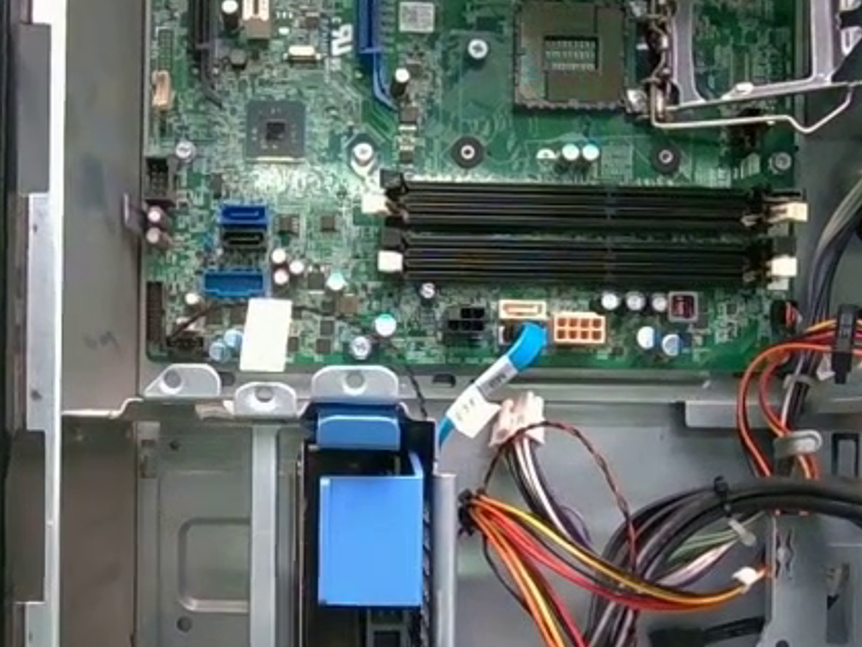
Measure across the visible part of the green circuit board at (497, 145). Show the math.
Actual size ≈ 24.2 cm
Edge pixels: (146, 145), (795, 145)
Size in the image = 795 − 146 = 649 px
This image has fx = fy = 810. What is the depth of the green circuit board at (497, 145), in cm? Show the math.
Distance = focal length × actual size ÷ size in the image = 810 × 24.2 ÷ 649 = 30.2 cm
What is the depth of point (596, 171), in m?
0.302
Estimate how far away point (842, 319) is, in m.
0.270
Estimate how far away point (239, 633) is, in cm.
31.4
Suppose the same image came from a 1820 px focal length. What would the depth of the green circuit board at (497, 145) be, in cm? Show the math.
Distance = focal length × actual size ÷ size in the image = 1820 × 24.2 ÷ 649 = 67.9 cm
